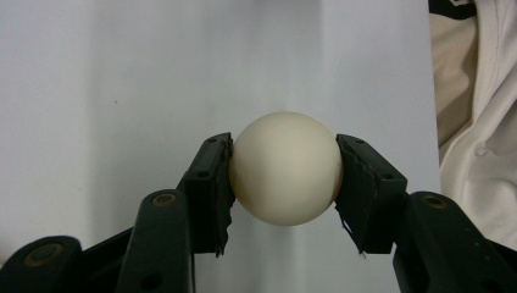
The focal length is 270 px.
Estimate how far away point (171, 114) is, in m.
0.155
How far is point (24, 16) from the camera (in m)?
0.155
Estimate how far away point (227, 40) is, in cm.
15.8
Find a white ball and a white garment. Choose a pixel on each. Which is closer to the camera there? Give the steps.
White ball: pixel (285, 170), depth ≈ 7.3 cm
White garment: pixel (478, 154), depth ≈ 20.0 cm
Depths: 7.3 < 20.0
Closer to the camera: white ball
